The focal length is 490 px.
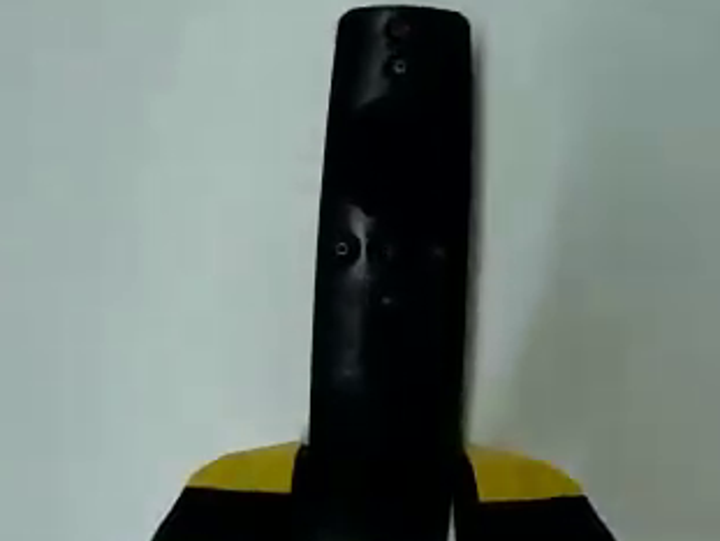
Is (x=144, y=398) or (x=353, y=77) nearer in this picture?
(x=353, y=77)

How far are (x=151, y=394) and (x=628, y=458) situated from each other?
0.143m

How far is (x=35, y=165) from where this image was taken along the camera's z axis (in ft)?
0.474

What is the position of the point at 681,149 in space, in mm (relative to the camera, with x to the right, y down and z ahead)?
(97, -34, 121)

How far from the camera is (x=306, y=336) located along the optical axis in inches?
5.22

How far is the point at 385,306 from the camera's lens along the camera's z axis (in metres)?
0.116

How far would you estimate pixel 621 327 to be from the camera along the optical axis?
4.83 inches

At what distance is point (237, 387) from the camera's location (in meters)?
0.135

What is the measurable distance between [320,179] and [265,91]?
32mm

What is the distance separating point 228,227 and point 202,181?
1.6 centimetres

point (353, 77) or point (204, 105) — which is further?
point (204, 105)

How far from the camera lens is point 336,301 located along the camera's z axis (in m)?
0.117

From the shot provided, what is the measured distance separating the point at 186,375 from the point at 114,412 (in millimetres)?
32

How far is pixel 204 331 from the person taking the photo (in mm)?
136

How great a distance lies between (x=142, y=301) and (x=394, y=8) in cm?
11.1

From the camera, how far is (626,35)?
0.403 feet

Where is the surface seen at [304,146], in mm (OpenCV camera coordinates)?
(-16, -34, 134)

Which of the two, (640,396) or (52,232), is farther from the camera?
(52,232)

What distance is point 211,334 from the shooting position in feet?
0.445

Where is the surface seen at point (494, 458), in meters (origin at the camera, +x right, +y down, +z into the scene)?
(0.028, 0.041, 0.097)

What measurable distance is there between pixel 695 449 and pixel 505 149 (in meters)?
0.112
